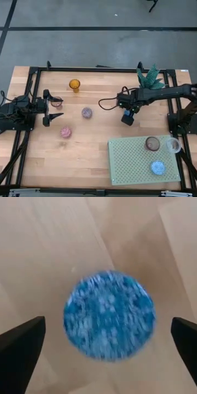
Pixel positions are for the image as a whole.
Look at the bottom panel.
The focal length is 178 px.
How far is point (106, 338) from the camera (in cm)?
11.8
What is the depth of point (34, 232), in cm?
13.9
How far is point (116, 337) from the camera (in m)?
0.118
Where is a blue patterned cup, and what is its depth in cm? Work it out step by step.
Pixel: (109, 315)
Edge pixels: (76, 284), (140, 348)
Size in pixels = √((140 - 76)² + (348 - 284)²) = 91 px
Actual size ≈ 6.1 cm
Depth = focal length × actual size / size in pixels = 178 × 6.1 / 91 = 11.9 cm
